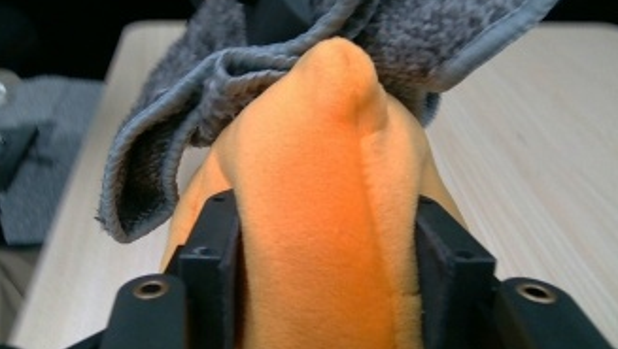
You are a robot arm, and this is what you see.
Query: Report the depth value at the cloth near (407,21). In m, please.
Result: 0.113 m
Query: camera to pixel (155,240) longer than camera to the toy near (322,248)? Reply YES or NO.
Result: YES
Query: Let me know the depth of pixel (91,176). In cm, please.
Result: 26.9 cm
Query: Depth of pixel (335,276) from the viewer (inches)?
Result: 3.0 in
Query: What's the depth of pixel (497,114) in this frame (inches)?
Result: 14.8 in
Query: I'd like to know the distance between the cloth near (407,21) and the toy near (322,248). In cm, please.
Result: 6.9 cm
